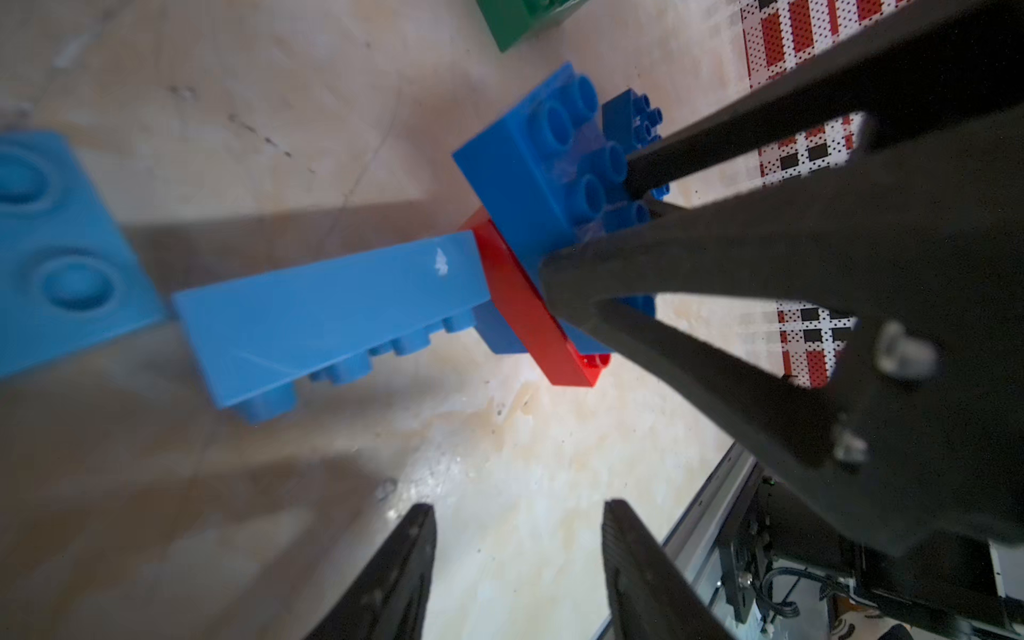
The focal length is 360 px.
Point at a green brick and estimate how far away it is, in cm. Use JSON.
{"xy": [517, 25], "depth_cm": 14.8}
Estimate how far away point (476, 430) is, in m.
0.134
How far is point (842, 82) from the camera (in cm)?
7.1
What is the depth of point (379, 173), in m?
0.114
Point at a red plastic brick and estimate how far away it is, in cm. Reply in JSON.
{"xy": [570, 369], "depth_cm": 11.5}
